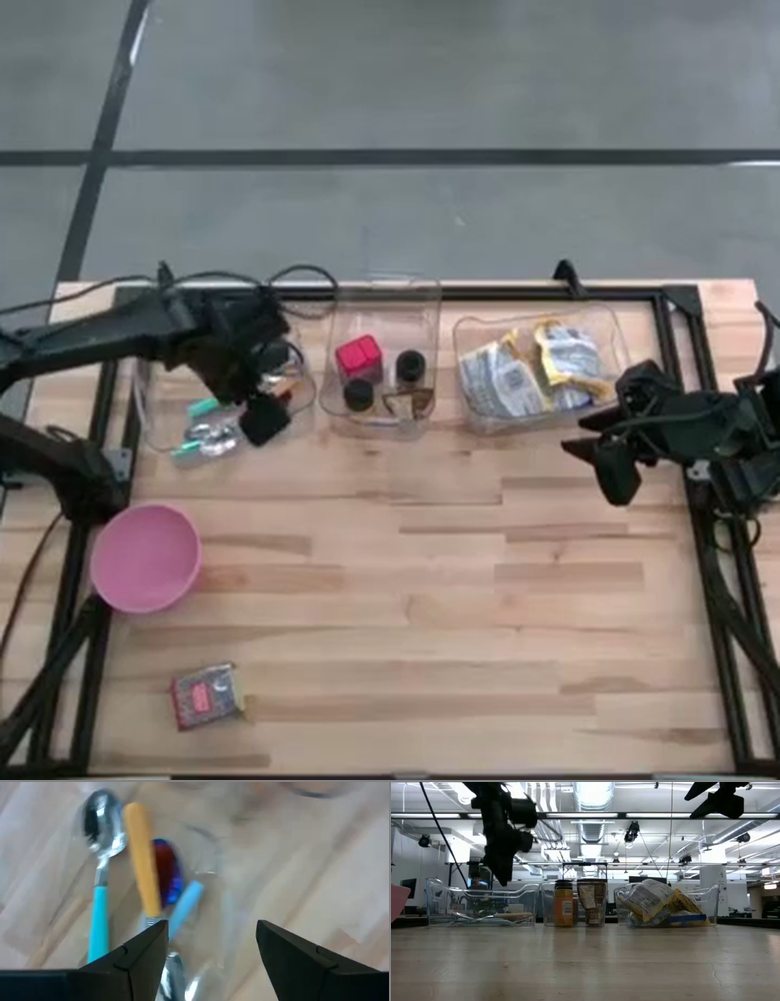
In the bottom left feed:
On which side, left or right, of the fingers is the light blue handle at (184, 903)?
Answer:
Left
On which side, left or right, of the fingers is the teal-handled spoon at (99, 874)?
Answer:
Left
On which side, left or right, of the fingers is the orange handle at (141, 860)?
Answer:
Left
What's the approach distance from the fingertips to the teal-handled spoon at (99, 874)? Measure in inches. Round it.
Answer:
4in
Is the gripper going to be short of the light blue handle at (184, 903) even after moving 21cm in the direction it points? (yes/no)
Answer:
No
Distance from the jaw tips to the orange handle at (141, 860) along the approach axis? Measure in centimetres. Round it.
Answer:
8cm
